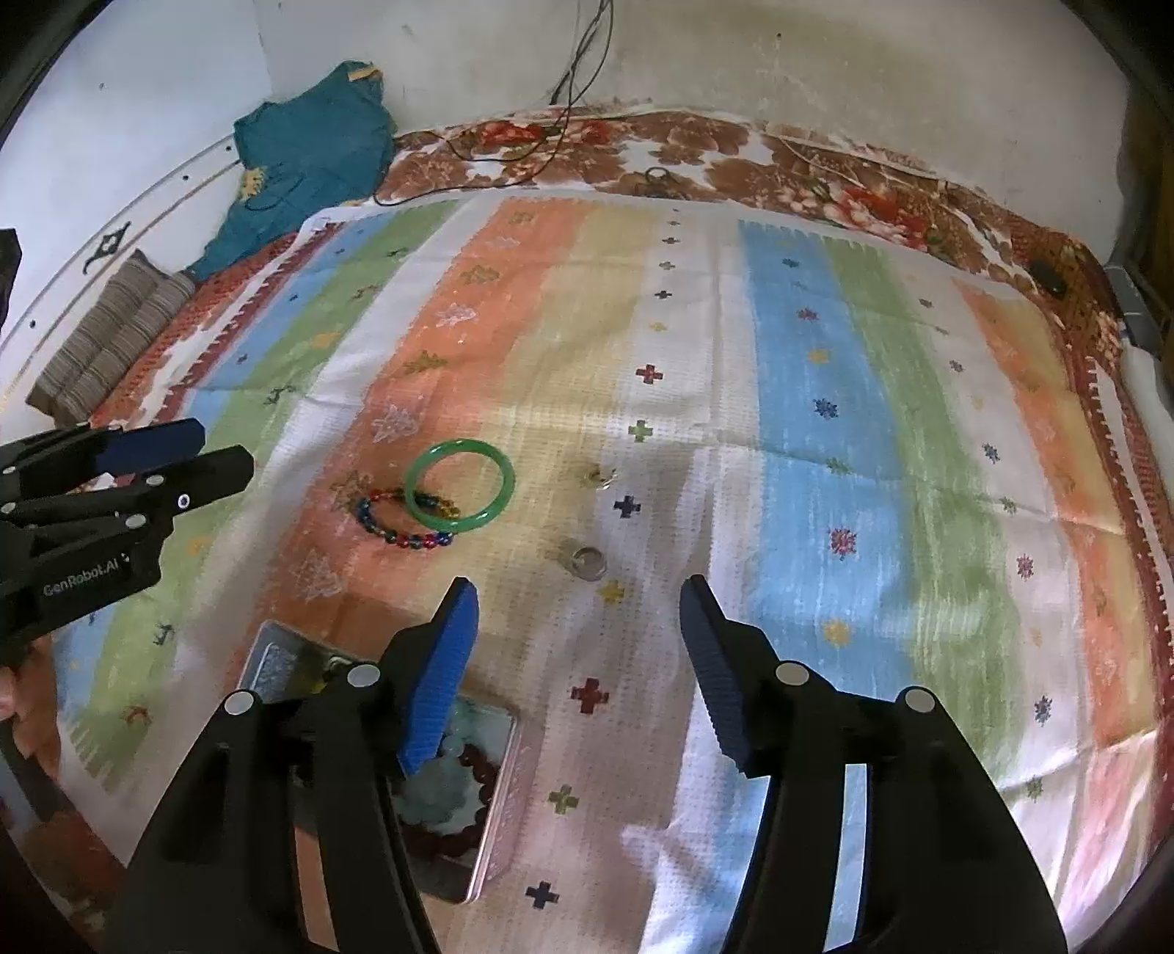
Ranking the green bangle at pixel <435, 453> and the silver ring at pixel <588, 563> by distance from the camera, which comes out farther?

the green bangle

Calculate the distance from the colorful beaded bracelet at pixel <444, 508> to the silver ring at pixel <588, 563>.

4.1 in

